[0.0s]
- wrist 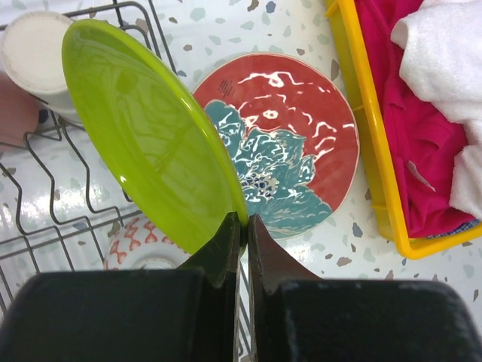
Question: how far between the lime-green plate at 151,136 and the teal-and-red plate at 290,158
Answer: 20.8 centimetres

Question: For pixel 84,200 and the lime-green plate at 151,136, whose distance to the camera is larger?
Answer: pixel 84,200

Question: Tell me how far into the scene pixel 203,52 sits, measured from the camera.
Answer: 35.2 centimetres

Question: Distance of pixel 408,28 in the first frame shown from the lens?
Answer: 26.0 centimetres

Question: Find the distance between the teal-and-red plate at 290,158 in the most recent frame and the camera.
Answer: 36.1 centimetres

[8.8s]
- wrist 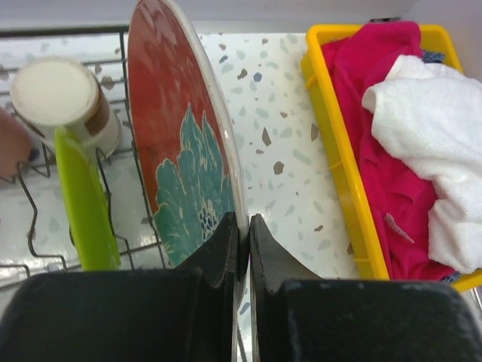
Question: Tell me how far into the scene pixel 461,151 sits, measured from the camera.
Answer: 31.4 centimetres

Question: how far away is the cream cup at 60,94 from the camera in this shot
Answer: 24.1 centimetres

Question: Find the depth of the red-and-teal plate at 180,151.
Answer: 19.2 centimetres

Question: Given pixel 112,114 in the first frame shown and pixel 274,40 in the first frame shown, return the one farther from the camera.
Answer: pixel 274,40 in the first frame shown

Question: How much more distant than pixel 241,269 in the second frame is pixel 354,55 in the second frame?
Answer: 29.7 centimetres

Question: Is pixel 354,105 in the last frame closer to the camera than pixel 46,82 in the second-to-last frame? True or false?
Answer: false

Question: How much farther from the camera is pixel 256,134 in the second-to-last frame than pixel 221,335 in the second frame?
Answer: 29.2 centimetres

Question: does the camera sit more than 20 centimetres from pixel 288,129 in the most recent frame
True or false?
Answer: true

